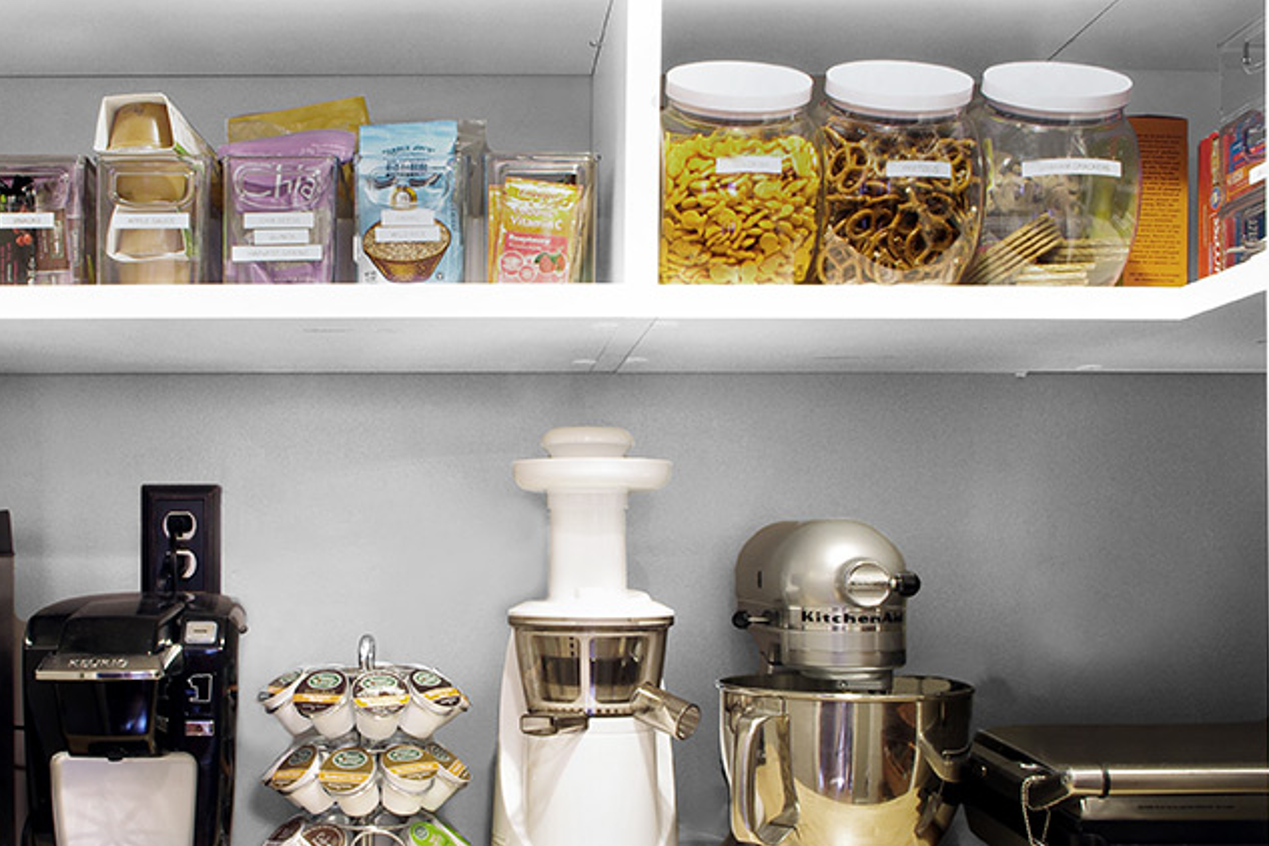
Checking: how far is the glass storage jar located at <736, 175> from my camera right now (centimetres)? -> ~125 cm.
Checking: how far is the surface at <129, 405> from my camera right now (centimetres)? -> ~153 cm.
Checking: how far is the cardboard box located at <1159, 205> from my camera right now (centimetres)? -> ~136 cm.
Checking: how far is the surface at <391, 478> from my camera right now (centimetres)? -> ~154 cm.
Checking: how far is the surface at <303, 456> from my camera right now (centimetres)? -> ~153 cm.
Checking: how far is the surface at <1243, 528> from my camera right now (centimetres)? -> ~158 cm.
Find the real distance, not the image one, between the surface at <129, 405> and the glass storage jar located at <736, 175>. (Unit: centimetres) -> ~66 cm.
